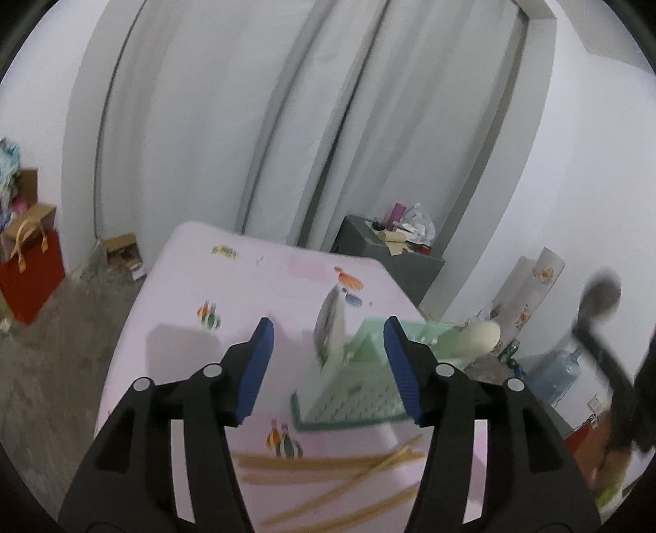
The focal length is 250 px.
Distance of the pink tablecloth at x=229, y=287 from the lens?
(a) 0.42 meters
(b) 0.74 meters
a
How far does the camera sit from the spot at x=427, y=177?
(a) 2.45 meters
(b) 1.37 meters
b
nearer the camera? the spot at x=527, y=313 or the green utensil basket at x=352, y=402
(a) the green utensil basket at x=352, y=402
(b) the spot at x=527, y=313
a
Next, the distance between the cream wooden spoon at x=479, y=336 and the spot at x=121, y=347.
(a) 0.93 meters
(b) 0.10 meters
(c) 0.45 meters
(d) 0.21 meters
c
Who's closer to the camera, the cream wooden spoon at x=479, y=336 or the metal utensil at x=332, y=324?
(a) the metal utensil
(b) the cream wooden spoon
a
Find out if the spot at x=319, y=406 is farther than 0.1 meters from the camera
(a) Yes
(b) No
a
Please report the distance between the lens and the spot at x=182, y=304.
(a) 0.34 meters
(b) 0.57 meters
a
